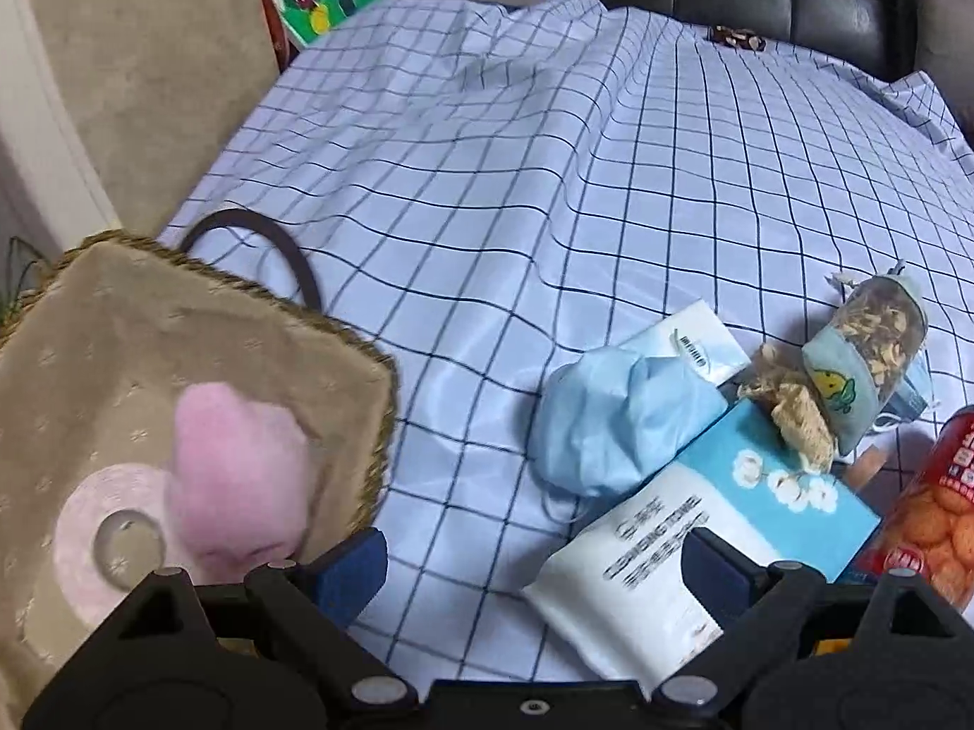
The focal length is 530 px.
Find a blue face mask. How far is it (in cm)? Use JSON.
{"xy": [616, 415], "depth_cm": 24.8}
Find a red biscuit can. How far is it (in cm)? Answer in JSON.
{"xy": [945, 530], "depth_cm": 19.2}
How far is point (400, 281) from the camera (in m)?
0.31
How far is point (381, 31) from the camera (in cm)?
52.2
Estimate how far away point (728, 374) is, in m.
0.28
